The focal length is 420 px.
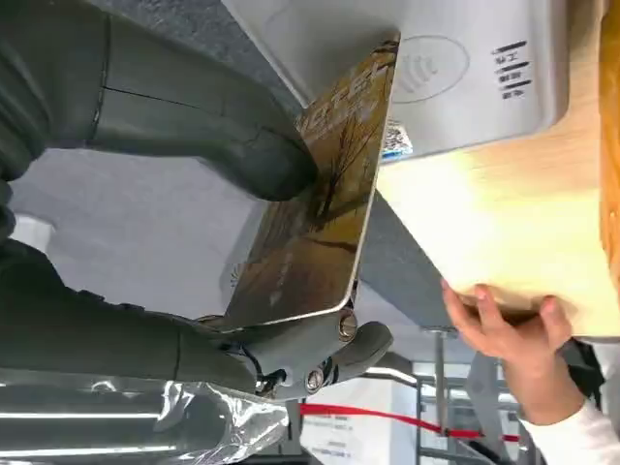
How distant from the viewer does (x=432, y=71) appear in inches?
5.32

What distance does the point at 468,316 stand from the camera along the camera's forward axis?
44.1 centimetres

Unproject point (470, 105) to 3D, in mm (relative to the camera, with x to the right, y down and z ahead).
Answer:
(54, -43, 144)

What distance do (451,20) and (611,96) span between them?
0.049m

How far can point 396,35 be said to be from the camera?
0.129 meters

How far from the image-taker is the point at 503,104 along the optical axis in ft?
0.463

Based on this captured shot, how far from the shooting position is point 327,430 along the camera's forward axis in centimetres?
530.3

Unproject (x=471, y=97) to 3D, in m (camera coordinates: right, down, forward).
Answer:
(0.054, -0.045, 0.141)

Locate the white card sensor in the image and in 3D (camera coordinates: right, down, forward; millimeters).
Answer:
(461, 68), at (48, -52, 133)

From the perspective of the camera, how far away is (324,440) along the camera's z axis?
17.323 ft

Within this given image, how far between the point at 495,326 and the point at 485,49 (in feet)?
1.097

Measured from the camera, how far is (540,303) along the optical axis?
1.388ft

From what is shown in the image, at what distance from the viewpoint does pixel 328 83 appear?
152 millimetres

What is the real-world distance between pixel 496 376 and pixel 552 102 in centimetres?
382.7

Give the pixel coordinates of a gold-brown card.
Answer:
[321,199]
